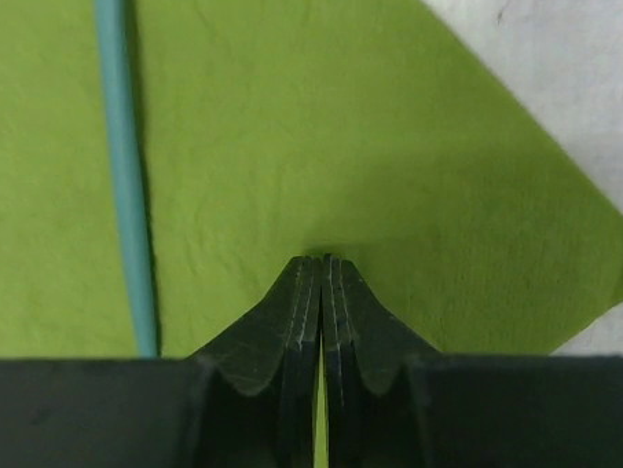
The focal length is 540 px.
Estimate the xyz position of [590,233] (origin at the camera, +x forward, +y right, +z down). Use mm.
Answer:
(139, 73, 0)

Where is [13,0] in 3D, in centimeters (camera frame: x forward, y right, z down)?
(14.5, -8.2, -6.4)

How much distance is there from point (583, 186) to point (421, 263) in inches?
1.82

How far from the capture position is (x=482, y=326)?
153 mm

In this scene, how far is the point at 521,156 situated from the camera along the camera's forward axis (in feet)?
0.445

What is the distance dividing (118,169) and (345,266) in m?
0.071

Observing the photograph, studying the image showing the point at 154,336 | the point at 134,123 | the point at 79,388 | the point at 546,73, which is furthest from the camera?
the point at 154,336

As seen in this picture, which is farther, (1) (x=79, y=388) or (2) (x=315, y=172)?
(2) (x=315, y=172)

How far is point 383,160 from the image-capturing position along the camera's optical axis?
0.466ft

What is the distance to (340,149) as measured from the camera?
5.63 inches

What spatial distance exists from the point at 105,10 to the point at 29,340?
11.3 centimetres

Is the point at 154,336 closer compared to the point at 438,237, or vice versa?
the point at 438,237

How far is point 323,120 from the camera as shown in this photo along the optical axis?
0.462 ft

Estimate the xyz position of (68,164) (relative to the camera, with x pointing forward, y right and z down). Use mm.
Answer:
(160, -72, -21)

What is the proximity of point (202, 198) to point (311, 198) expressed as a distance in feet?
0.104

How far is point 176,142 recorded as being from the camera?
0.494 ft

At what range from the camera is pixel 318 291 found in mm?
122

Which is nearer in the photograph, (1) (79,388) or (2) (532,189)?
(1) (79,388)

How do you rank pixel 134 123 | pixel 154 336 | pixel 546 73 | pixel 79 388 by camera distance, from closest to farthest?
pixel 79 388, pixel 546 73, pixel 134 123, pixel 154 336

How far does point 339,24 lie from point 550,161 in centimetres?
6.4

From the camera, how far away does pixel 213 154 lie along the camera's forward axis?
150mm

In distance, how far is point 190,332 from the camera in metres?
0.173

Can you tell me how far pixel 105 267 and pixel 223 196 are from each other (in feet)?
0.155
